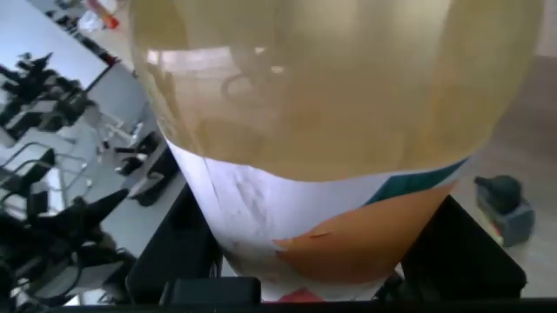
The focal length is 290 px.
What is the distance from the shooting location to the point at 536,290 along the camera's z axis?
0.342m

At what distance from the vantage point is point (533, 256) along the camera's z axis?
0.361 meters

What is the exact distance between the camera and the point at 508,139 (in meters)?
0.466

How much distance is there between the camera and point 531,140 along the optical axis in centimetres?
44.8

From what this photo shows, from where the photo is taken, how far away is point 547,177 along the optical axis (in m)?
0.406

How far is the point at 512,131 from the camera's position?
0.471 metres
